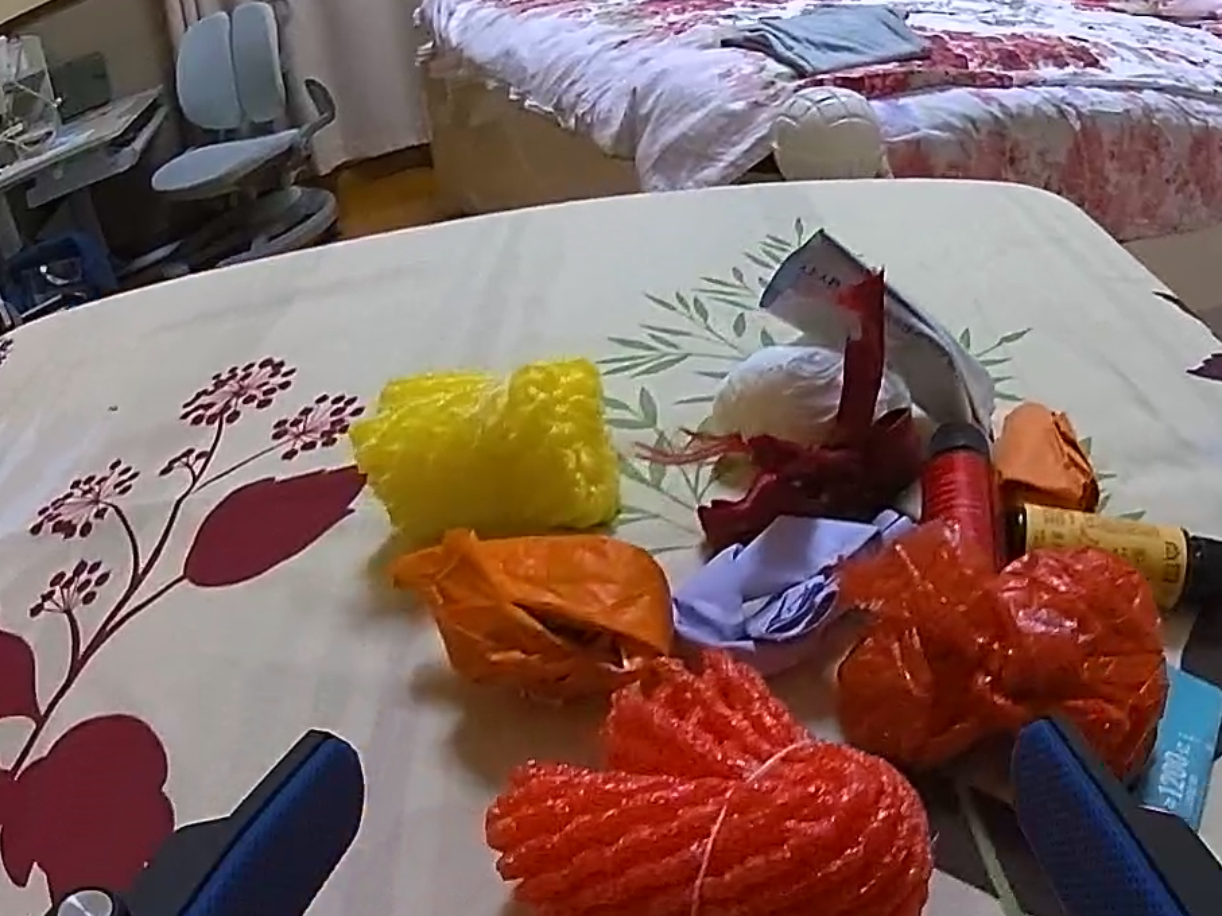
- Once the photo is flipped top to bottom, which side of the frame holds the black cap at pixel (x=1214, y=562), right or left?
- right
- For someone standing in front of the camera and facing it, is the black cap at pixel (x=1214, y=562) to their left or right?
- left
